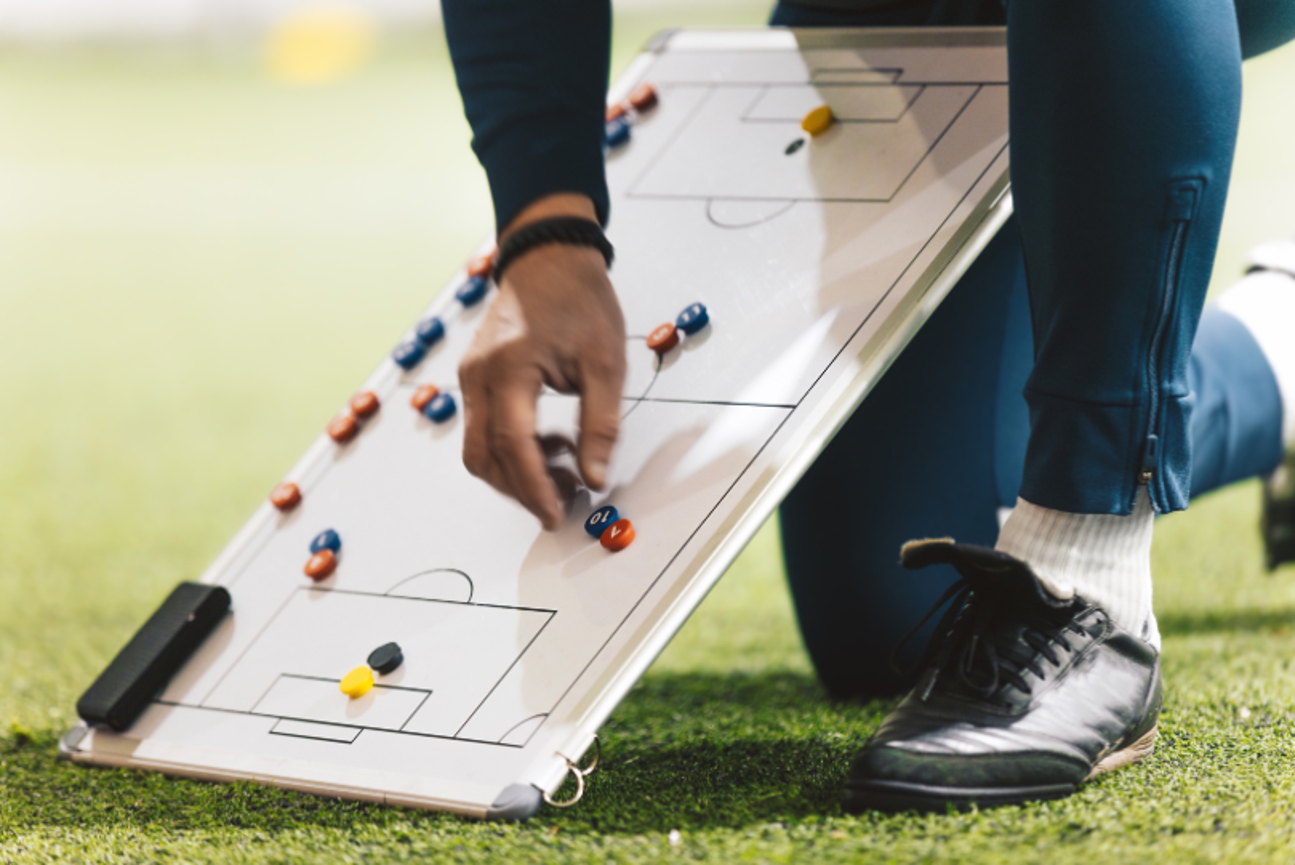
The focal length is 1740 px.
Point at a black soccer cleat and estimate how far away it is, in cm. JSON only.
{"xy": [1009, 697], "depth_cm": 98.3}
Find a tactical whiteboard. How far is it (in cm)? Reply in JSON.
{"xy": [676, 458], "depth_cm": 109.8}
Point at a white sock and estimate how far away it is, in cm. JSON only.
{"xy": [1090, 558], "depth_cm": 100.2}
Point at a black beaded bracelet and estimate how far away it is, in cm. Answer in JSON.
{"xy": [553, 236], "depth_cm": 104.8}
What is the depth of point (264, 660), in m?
1.153
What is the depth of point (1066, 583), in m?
1.002
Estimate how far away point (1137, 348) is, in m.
0.958
